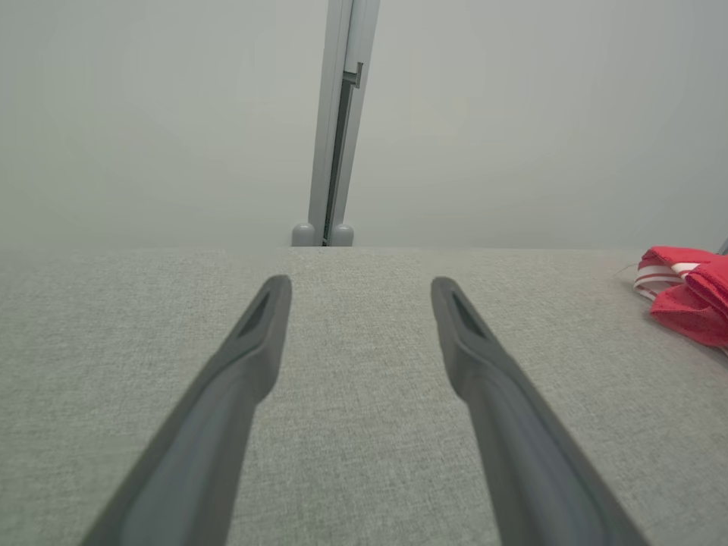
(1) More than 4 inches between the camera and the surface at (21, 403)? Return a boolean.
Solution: true
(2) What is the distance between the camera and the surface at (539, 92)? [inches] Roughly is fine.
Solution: 25 inches
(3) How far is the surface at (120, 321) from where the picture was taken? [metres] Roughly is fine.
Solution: 0.23 metres
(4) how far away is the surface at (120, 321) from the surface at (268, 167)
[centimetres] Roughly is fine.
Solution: 42 centimetres
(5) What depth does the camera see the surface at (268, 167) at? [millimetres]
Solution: 599 millimetres
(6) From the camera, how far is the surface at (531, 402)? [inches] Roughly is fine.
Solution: 3 inches
